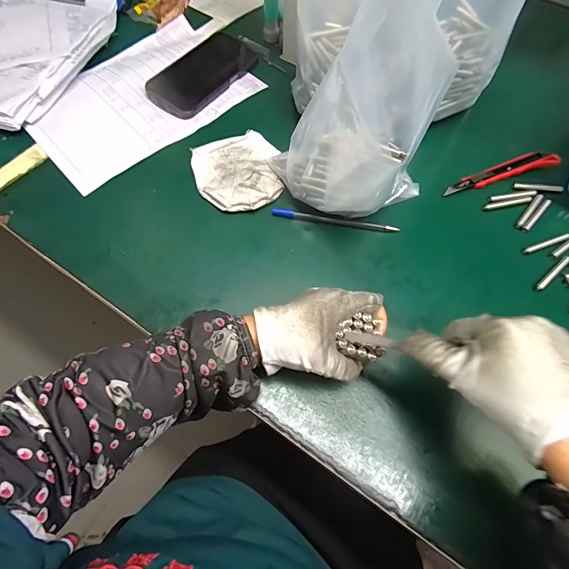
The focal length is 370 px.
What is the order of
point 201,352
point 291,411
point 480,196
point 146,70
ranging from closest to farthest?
point 201,352 → point 291,411 → point 480,196 → point 146,70

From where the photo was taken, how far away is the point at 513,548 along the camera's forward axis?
28.7cm

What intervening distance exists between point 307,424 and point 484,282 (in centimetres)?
23.8

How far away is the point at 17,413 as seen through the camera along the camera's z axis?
0.810ft

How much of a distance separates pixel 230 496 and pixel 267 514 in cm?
4.7

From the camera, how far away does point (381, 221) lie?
1.401 ft

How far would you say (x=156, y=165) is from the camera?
45.6cm

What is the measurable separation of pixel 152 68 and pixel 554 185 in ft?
1.830

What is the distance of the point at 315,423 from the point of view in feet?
1.057

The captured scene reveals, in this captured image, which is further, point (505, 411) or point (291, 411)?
point (291, 411)

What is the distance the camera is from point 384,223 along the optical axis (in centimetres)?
42.5

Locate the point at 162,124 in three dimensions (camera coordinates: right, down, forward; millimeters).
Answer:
(-164, -215, 492)

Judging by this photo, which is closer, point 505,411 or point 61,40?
point 505,411

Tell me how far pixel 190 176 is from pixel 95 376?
10.47 inches

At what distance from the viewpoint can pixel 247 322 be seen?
305mm

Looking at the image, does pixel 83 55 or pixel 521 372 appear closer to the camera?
pixel 521 372

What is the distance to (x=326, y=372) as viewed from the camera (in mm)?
302

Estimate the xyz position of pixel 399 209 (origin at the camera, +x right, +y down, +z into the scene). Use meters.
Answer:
(0.135, -0.088, 0.435)

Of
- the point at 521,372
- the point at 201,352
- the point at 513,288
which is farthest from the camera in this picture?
the point at 513,288

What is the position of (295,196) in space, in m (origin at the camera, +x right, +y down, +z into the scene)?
(0.013, -0.101, 0.422)

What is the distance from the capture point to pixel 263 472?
0.537 m

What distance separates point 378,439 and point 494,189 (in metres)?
0.325

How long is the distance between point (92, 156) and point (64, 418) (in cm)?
32.7
